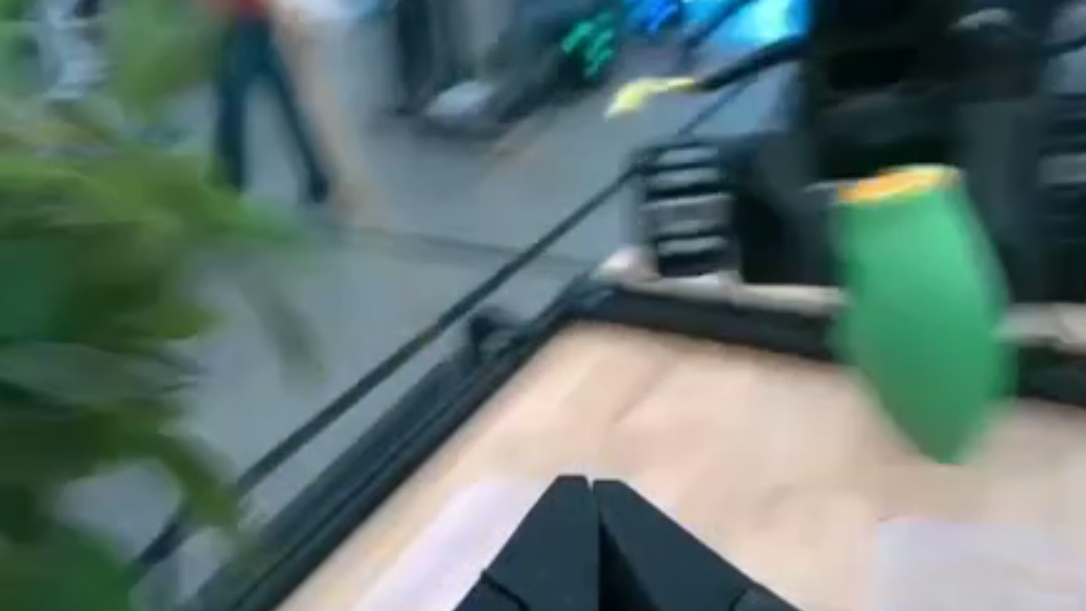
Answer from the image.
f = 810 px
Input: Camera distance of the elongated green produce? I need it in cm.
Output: 24.1 centimeters.
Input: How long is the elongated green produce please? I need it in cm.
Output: 9.2 centimeters.
